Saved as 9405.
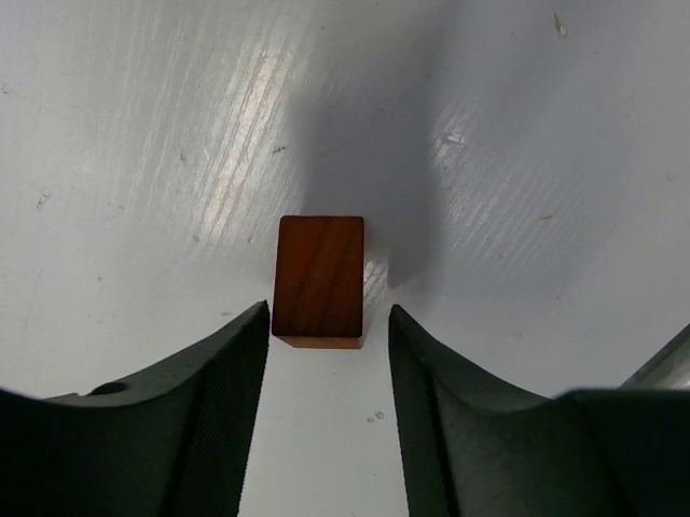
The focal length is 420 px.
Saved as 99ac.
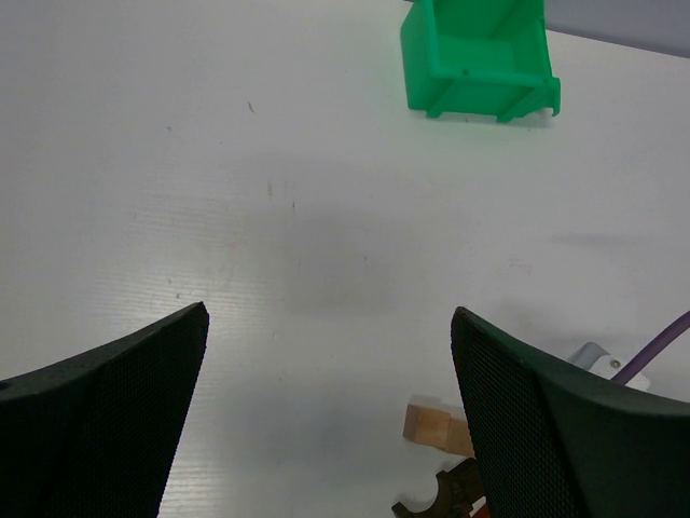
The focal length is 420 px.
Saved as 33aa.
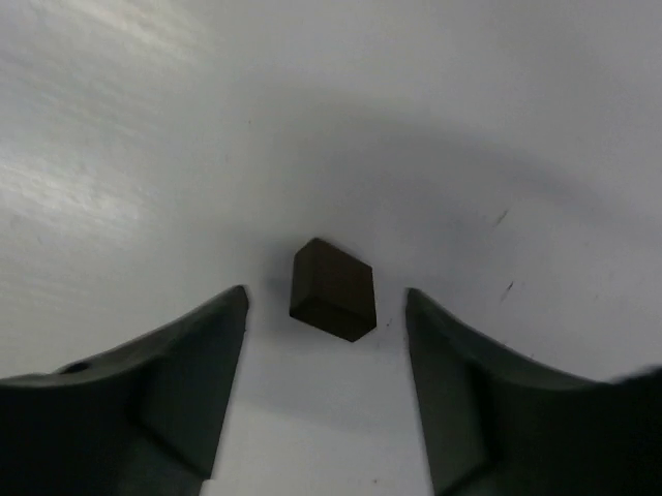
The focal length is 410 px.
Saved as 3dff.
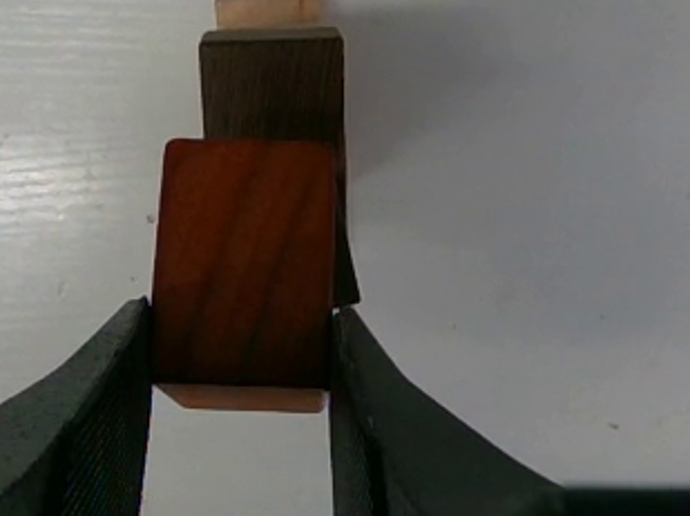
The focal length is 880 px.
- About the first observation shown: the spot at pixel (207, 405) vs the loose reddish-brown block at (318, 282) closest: The spot at pixel (207, 405)
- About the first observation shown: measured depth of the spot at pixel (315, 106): 13 cm
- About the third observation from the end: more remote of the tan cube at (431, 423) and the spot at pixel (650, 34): The spot at pixel (650, 34)
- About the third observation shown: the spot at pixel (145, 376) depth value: 8 cm
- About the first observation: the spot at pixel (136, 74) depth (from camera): 13 cm
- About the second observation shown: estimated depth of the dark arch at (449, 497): 36 cm
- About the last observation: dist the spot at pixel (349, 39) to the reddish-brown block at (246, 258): 14 cm
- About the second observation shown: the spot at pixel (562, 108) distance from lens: 51 cm
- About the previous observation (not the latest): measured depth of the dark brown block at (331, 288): 15 cm
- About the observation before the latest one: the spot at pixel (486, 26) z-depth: 15 cm
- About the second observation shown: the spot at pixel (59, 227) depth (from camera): 36 cm
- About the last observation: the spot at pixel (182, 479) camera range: 32 cm
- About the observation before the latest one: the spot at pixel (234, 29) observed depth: 14 cm
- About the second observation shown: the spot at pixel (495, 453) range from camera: 10 cm
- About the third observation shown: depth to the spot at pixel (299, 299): 15 cm
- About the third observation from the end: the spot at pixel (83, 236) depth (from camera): 36 cm
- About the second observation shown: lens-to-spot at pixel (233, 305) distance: 38 cm
